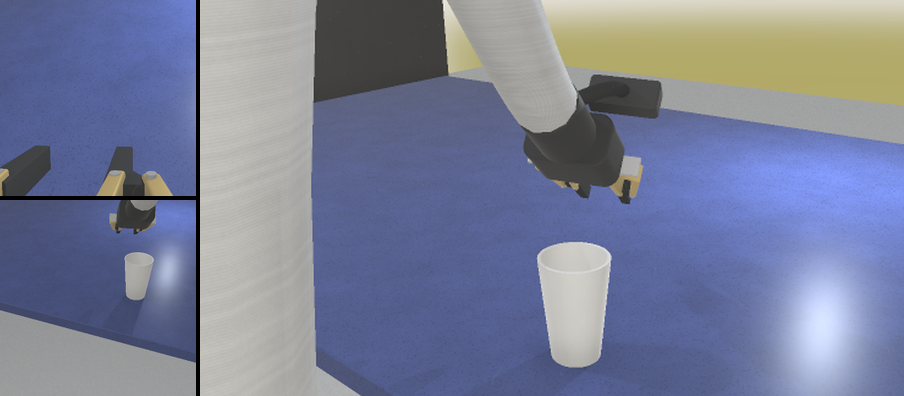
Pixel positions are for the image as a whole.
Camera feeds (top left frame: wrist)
the surface at (164, 140) depth estimate: 27.6 centimeters
lens-to-surface at (21, 33) distance: 52.6 centimeters
lens-to-surface at (93, 32) distance: 48.5 centimeters
the surface at (46, 104) to the surface at (93, 190) dist: 14.8 centimeters
3D dist the surface at (2, 76) to the surface at (61, 121): 15.8 centimeters
